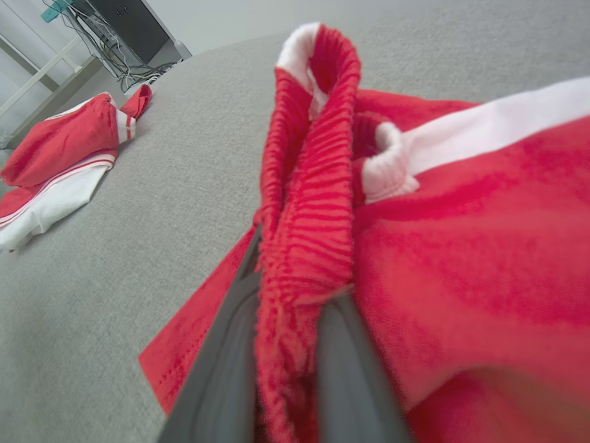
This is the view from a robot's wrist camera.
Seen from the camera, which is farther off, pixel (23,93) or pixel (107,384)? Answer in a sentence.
Pixel (23,93) lies farther out.
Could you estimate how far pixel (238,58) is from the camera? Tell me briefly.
About 34.2 centimetres.
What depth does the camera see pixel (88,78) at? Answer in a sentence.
It's roughly 246.5 centimetres from the lens.
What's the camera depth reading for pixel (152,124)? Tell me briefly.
Roughly 32.2 centimetres.
